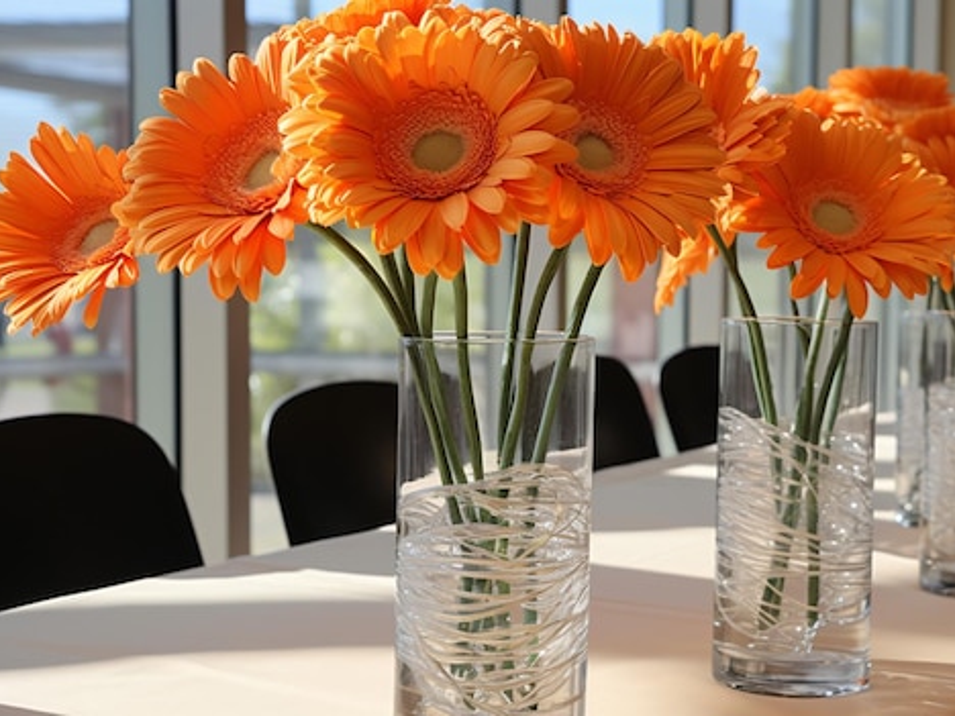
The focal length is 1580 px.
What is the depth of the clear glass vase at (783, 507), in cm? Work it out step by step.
Edge pixels: (799, 317), (790, 695)
Physical span ≈ 24.6 cm
Span in pixels = sqrt((799 - 790)^2 + (695 - 317)^2) = 378 px
Distance from the camera = focal length * physical span / span in pixels = 1580 * 24.6 / 378 = 102.8 cm
